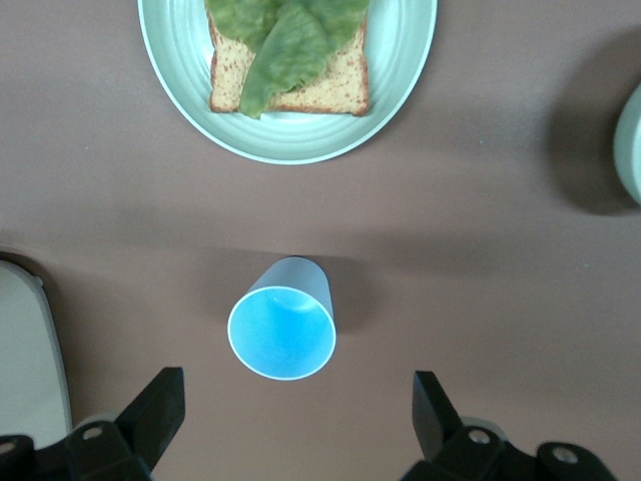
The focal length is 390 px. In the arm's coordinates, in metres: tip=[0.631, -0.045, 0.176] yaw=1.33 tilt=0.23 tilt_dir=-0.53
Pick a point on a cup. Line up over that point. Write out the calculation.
Cup: at (283, 329)
Where the gripper would land: (325, 253)
Error right in the image ≈ -0.036 m
Error up in the image ≈ -0.060 m
Image right, in the arm's axes = (cos(yaw), sin(yaw)) = (cos(1.33), sin(1.33)) = (0.238, 0.971)
Image up, in the arm's axes = (-sin(yaw), cos(yaw)) = (-0.971, 0.238)
Move = error right × image right + error up × image up = -0.036 × (0.238, 0.971) + (-0.060) × (-0.971, 0.238) = (0.050, -0.049) m
Target = tip + move = (0.631, -0.045) + (0.050, -0.049) = (0.681, -0.094) m
Distance to move = √(0.050² + (-0.049)²) = 0.070 m
Already lined up (within 0.02 m)? 0.070 ≥ 0.02, so no
